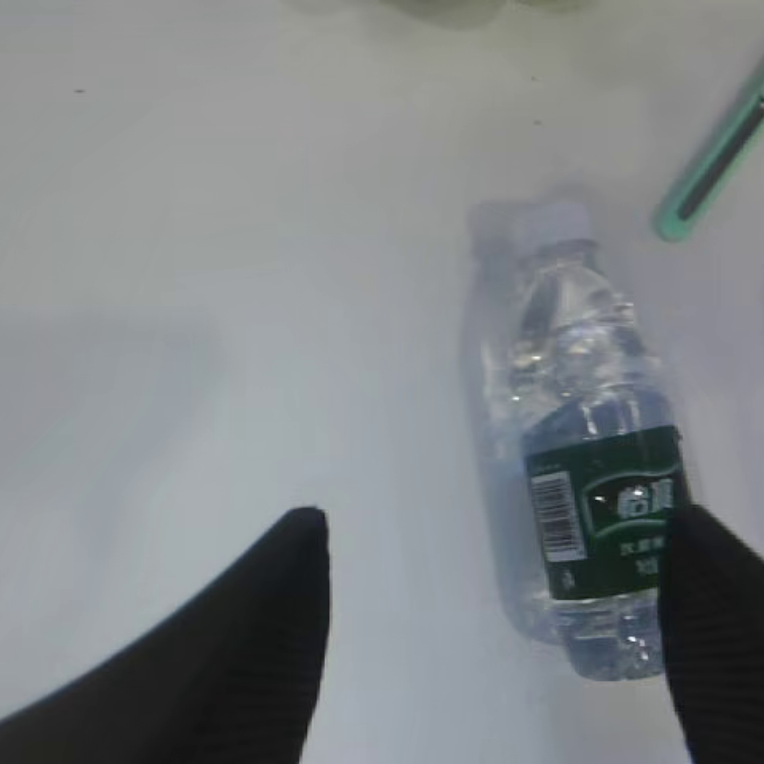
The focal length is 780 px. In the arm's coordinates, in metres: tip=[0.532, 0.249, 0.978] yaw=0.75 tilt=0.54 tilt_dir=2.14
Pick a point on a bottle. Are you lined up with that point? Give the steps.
Bottle: at (605, 476)
Going straight down, the gripper lands at: (435, 512)
Offset right in the image ~ 0.057 m
Offset up in the image ~ 0.014 m
Image right, in the arm's axes = (cos(yaw), sin(yaw)) = (cos(0.75), sin(0.75)) = (0.732, 0.682)
Image up, in the arm's axes = (-sin(yaw), cos(yaw)) = (-0.682, 0.732)
Move = offset right * image right + offset up * image up = 0.057 * (0.732, 0.682) + 0.014 * (-0.682, 0.732) = (0.032, 0.049) m
New position = tip + move = (0.532, 0.249) + (0.032, 0.049) = (0.564, 0.298) m
Length of the move = sqrt(0.032**2 + 0.049**2) = 0.059 m
Lined up (within 0.02 m)? 0.059 >= 0.02, so no
